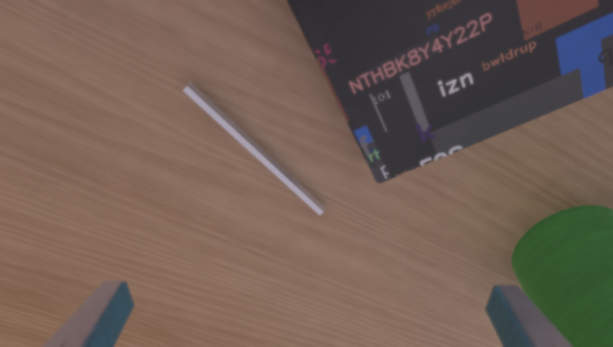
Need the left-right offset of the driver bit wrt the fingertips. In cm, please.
2.2 cm to the left
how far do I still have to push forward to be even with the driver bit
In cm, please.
6.6 cm
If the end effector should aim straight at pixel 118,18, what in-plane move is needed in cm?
6.2 cm to the left, then 5.0 cm up
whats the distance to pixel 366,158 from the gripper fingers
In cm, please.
5.9 cm
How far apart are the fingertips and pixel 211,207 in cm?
8.6 cm
